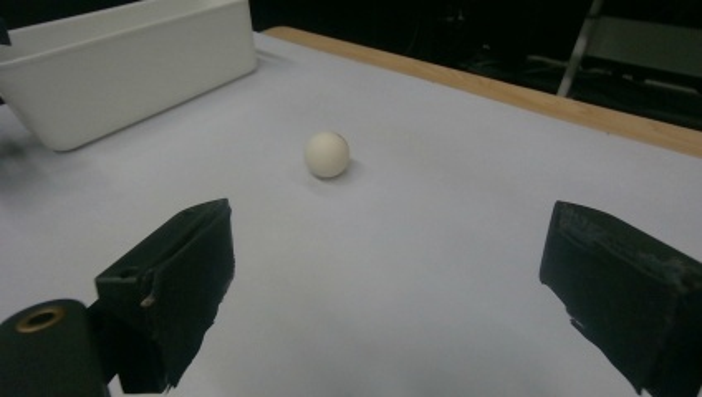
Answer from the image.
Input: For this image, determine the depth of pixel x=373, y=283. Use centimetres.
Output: 24.6 cm.
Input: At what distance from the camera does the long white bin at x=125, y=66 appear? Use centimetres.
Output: 36.3 cm.
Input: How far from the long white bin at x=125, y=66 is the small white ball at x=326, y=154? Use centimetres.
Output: 24.0 cm.
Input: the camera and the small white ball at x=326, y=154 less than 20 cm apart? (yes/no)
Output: No.
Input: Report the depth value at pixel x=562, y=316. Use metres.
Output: 0.224 m.
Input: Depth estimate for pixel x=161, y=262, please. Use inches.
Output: 2.5 in.
